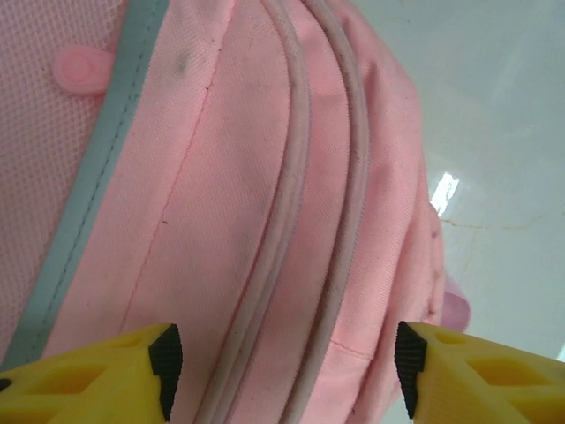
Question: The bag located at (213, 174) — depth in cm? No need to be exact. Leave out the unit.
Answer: 11

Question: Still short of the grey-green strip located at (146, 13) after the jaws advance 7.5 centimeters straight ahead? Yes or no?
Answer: No.

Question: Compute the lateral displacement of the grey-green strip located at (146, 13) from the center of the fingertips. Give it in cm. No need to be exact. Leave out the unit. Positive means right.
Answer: -4

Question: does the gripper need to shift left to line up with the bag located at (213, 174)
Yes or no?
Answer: Yes.

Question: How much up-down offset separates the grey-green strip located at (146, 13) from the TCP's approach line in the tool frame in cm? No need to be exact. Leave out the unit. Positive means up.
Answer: 8

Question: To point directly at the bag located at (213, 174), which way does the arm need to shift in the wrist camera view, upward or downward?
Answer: up

